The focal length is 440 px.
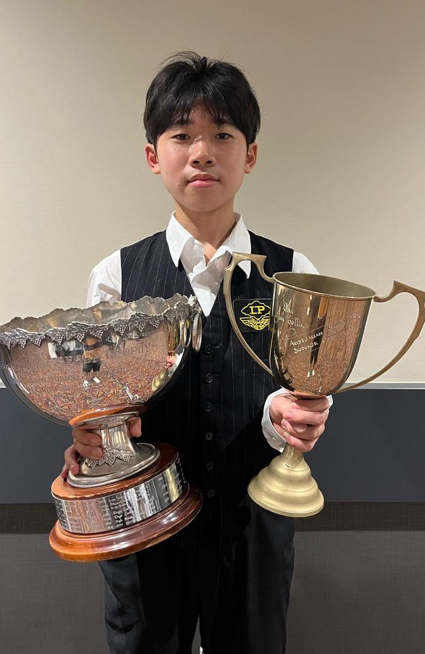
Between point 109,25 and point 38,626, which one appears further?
point 38,626

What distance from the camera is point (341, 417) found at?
3.32 feet

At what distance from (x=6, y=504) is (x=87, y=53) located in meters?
1.08

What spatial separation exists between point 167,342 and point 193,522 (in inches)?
14.9

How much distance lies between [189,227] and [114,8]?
563mm

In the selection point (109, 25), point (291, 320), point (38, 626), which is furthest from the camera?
point (38, 626)

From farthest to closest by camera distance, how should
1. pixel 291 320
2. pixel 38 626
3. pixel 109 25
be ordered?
pixel 38 626, pixel 109 25, pixel 291 320

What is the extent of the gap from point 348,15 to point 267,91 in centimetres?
22

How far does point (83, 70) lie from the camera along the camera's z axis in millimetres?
944

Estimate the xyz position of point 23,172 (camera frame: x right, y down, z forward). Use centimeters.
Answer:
(-43, -35, 99)

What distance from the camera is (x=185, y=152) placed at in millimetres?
645

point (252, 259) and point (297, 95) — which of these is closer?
point (252, 259)

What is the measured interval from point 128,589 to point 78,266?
2.22 ft

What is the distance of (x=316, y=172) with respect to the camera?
99 cm

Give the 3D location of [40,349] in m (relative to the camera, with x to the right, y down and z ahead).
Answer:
(-0.18, 0.02, 0.46)

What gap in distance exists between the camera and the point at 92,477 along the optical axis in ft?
1.82

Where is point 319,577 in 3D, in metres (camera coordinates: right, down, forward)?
(0.28, 0.66, 1.15)

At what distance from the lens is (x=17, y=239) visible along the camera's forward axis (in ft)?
3.33

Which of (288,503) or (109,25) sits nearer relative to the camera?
(288,503)

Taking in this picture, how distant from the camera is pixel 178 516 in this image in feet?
1.84

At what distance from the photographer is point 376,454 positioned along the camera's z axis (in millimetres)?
1031

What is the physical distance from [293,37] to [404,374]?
2.64 feet

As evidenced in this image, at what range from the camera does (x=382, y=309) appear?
1053 mm
